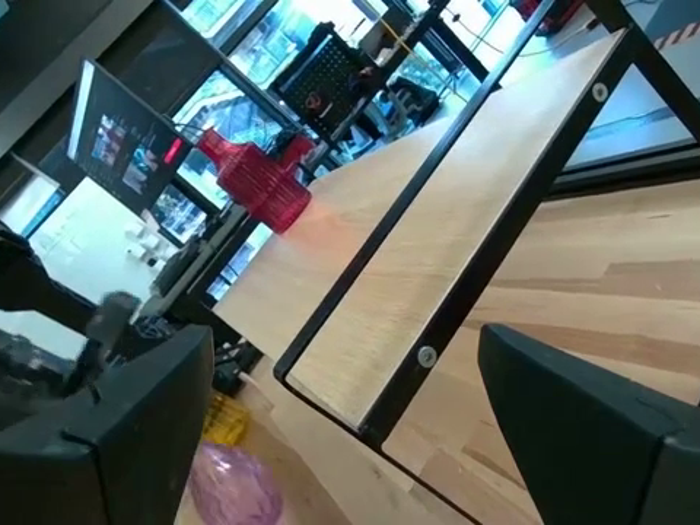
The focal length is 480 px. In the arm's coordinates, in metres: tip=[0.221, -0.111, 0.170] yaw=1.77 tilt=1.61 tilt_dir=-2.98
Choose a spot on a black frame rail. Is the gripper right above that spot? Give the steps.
Black frame rail: at (635, 51)
Spot straight below the gripper: below the image
Offset right in the image ~ 0.151 m
Offset up in the image ~ 0.131 m
Image right, in the arm's axes = (cos(yaw), sin(yaw)) = (cos(1.77), sin(1.77)) = (-0.198, 0.980)
Image up, in the arm's axes = (-sin(yaw), cos(yaw)) = (-0.980, -0.198)
Move = offset right * image right + offset up * image up = 0.151 * (-0.198, 0.980) + 0.131 * (-0.980, -0.198) = (-0.158, 0.122) m
New position = tip + move = (0.221, -0.111) + (-0.158, 0.122) = (0.063, 0.011) m
Distance to move = sqrt((-0.158)**2 + 0.122**2) = 0.200 m
Lined up (within 0.02 m)? 0.200 >= 0.02, so no
